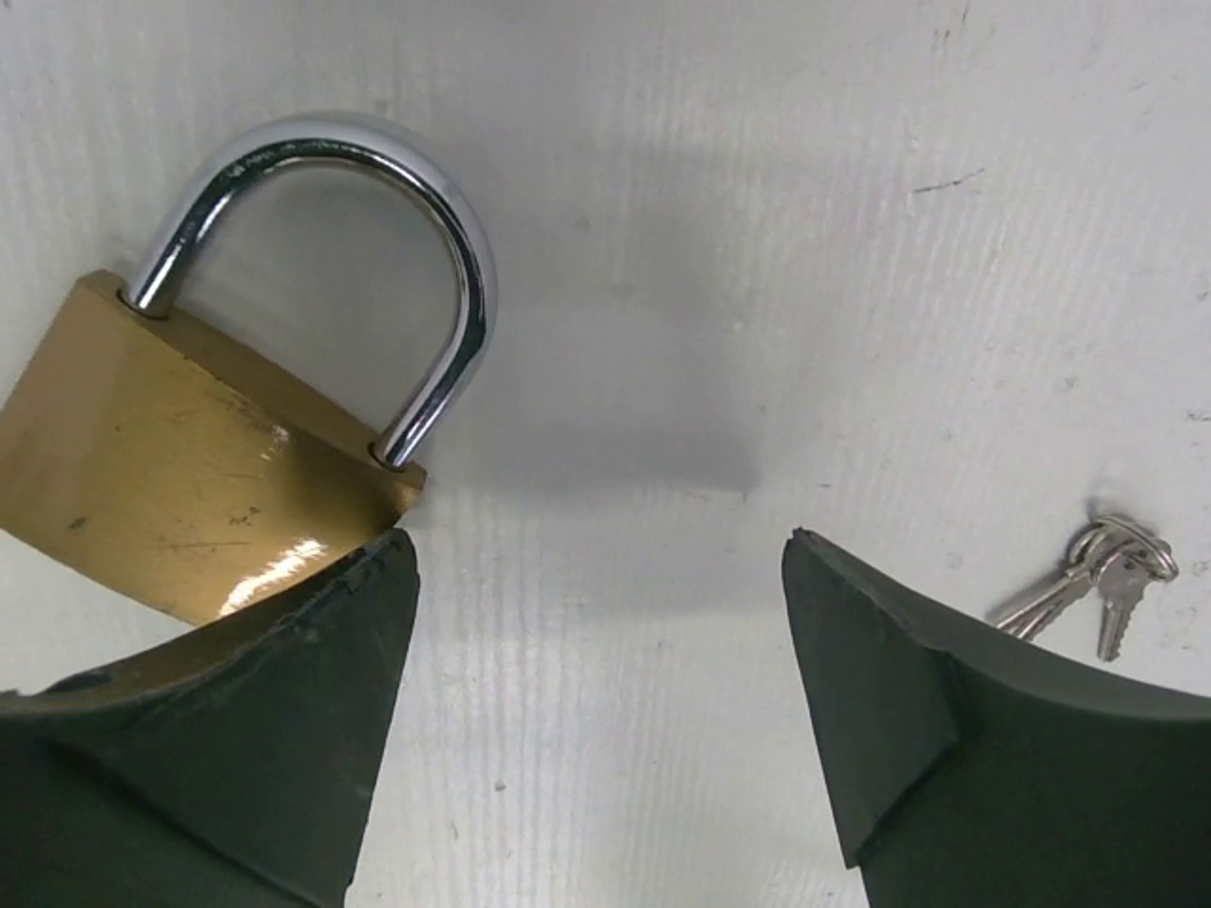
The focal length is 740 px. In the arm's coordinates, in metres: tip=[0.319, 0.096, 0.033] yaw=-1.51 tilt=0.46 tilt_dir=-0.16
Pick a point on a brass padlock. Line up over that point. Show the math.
Brass padlock: at (175, 468)
Spot straight below the gripper: (594, 510)
Offset right in the image ≈ -0.077 m
Offset up in the image ≈ 0.022 m
Image right, in the arm's axes = (cos(yaw), sin(yaw)) = (cos(-1.51), sin(-1.51)) = (0.061, -0.998)
Image up, in the arm's axes = (-sin(yaw), cos(yaw)) = (0.998, 0.061)
Move = offset right × image right + offset up × image up = -0.077 × (0.061, -0.998) + 0.022 × (0.998, 0.061) = (0.017, 0.078) m
Goal = tip + move = (0.319, 0.096) + (0.017, 0.078) = (0.336, 0.174) m
Distance to move = √(0.017² + 0.078²) = 0.080 m
Already lined up (within 0.02 m)? 0.080 ≥ 0.02, so no
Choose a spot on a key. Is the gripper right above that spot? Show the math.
Key: at (1124, 576)
Spot straight below the gripper: (594, 510)
Offset right in the image ≈ 0.137 m
Offset up in the image ≈ -0.026 m
Image right, in the arm's axes = (cos(yaw), sin(yaw)) = (cos(-1.51), sin(-1.51)) = (0.061, -0.998)
Image up, in the arm's axes = (-sin(yaw), cos(yaw)) = (0.998, 0.061)
Move = offset right × image right + offset up × image up = 0.137 × (0.061, -0.998) + (-0.026) × (0.998, 0.061) = (-0.018, -0.138) m
Goal = tip + move = (0.319, 0.096) + (-0.018, -0.138) = (0.301, -0.042) m
Distance to move = √((-0.018)² + (-0.138)²) = 0.139 m
Lined up (within 0.02 m)? 0.139 ≥ 0.02, so no
